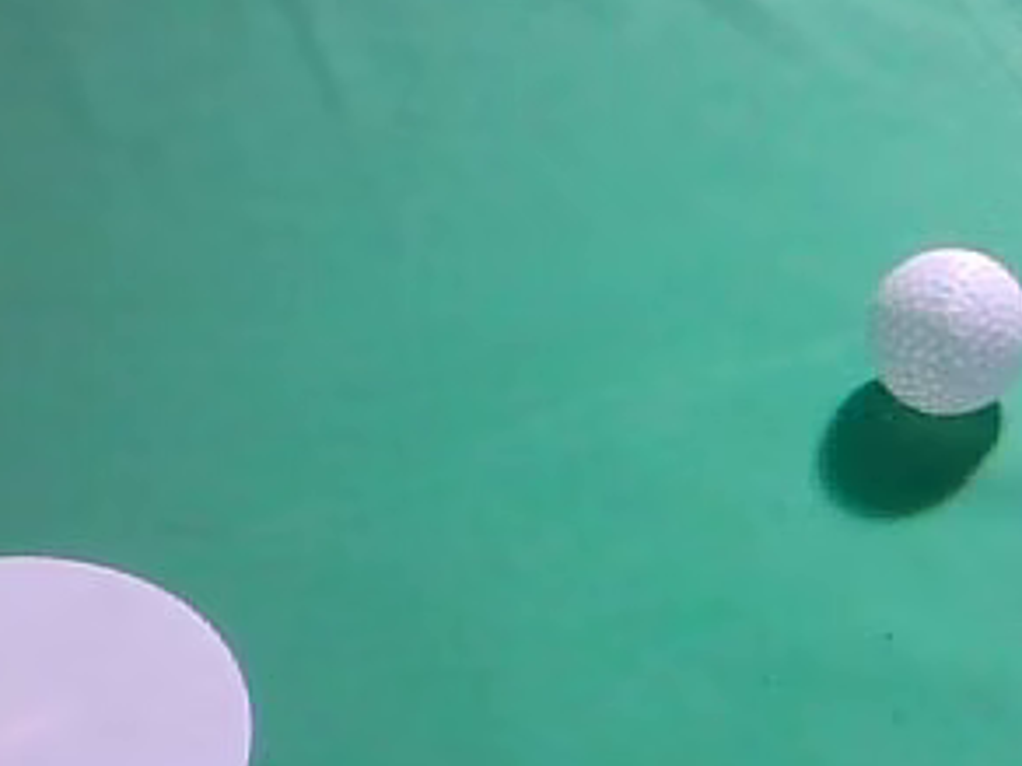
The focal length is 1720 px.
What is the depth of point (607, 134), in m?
0.521
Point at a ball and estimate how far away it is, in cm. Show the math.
Position in the image: (953, 330)
Edges: (952, 250), (952, 414)
Span in pixels = 414 - 250 = 164 px
True span ≈ 3.8 cm
Distance from the camera = focal length · true span / span in pixels = 1720 · 3.8 / 164 = 39.9 cm
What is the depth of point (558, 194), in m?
0.503
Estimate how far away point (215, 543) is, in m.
0.416
